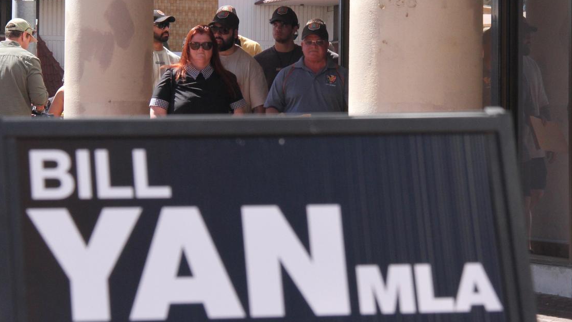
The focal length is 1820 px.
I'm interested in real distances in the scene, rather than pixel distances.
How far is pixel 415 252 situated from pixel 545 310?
8549mm

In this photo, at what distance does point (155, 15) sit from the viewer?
16772 millimetres

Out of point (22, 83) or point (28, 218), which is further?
point (22, 83)

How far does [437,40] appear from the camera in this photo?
30.9 feet

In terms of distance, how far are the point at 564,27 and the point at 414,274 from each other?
34.0 ft

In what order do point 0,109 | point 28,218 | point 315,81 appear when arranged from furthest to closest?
1. point 0,109
2. point 315,81
3. point 28,218

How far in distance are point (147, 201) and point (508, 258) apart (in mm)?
906

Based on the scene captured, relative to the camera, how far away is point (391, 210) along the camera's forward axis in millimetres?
4537

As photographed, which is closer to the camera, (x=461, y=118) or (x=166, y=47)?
(x=461, y=118)

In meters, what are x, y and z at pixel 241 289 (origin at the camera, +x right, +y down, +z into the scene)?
(-0.11, 0.31, 4.36)

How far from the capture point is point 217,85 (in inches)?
501

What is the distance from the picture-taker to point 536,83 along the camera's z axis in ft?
48.8

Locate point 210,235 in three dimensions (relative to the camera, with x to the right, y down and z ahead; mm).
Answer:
(-182, 179, 4387)

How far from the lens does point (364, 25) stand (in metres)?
9.69

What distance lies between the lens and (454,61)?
31.3 feet

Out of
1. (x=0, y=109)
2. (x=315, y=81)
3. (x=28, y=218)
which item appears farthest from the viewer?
(x=0, y=109)

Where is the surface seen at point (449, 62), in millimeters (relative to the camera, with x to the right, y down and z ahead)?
(852, -514, 9495)

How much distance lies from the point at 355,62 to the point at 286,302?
5.60 m

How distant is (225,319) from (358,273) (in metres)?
0.35

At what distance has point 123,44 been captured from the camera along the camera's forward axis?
13.4 m

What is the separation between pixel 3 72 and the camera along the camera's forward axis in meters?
15.3

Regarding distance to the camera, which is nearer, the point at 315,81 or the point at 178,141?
the point at 178,141

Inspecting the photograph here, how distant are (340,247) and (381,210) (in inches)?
6.6
